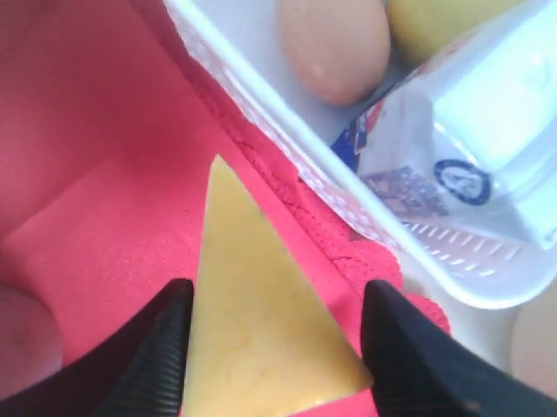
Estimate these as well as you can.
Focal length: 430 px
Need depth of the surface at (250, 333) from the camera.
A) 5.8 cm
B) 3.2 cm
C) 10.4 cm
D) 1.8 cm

C

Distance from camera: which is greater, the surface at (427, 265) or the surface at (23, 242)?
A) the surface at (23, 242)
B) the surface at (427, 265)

A

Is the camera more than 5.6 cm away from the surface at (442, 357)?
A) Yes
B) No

A

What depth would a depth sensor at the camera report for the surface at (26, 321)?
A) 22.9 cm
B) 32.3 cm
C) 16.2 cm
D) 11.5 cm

C

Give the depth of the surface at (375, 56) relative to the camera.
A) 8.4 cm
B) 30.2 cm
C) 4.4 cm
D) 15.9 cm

D

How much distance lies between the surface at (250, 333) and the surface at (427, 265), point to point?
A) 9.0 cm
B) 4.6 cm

B

